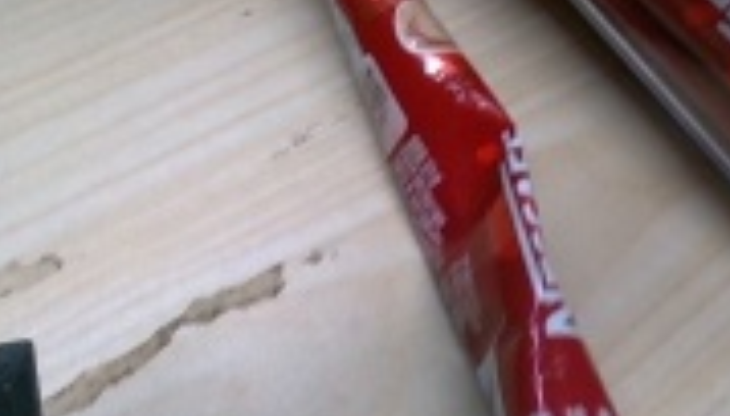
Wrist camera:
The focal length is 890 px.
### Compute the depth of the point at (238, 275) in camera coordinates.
~14.7 centimeters

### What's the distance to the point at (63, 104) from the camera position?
~16.8 centimeters

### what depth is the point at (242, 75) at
~17.2 centimeters

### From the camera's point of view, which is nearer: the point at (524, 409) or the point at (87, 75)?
the point at (524, 409)

